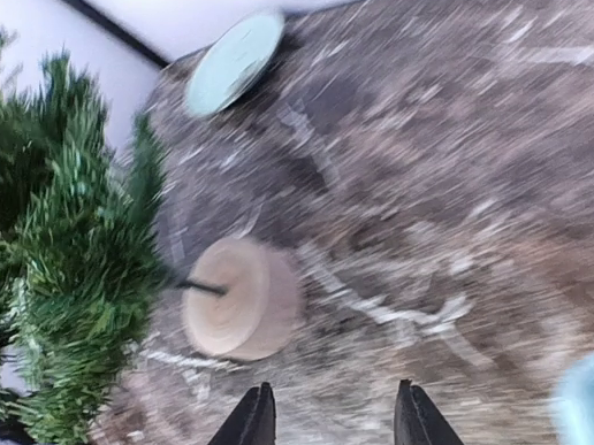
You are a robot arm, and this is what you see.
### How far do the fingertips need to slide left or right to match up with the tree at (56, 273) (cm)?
14.8 left

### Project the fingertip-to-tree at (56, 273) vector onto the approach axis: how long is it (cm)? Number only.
7.7

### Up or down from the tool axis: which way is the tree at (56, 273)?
down

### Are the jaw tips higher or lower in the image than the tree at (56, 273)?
lower

